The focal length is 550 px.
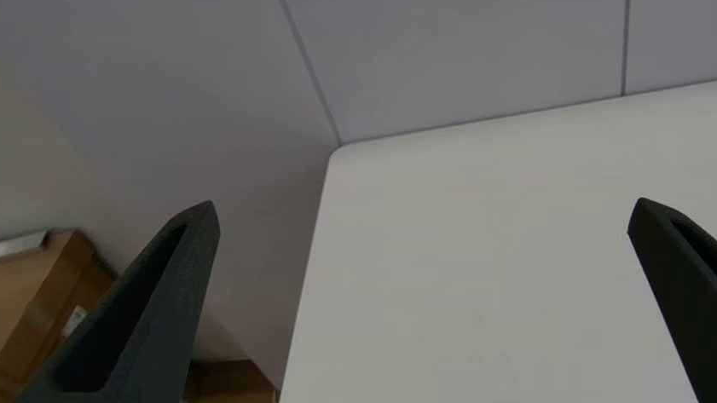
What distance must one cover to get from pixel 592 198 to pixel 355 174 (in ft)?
1.040

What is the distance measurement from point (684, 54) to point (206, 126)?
65.5 centimetres

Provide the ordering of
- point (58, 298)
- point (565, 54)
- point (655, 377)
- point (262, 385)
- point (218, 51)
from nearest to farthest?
point (655, 377) → point (565, 54) → point (218, 51) → point (58, 298) → point (262, 385)

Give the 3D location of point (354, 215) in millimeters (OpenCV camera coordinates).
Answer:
(-4, 20, 712)

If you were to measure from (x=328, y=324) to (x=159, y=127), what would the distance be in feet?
1.421

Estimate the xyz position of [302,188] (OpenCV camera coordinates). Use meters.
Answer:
(-0.089, -0.019, 0.904)

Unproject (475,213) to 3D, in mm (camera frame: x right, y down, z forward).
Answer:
(140, 15, 652)

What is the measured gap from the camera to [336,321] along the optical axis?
59.7cm

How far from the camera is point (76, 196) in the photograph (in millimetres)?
1063

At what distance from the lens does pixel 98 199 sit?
1065mm

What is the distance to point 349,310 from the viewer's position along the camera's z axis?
1.982 feet

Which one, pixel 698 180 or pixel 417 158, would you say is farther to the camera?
pixel 417 158

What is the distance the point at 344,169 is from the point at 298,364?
0.307 meters

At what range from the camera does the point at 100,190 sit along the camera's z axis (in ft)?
3.424

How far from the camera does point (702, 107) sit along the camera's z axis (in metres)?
0.665

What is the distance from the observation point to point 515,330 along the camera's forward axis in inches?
20.63

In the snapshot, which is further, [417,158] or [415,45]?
[417,158]

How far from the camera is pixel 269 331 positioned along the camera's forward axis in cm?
122.7

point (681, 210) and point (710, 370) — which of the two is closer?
point (710, 370)

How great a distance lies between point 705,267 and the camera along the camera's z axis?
0.094 metres

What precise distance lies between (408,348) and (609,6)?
0.462 m

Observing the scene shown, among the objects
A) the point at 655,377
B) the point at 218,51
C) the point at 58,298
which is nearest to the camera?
the point at 655,377
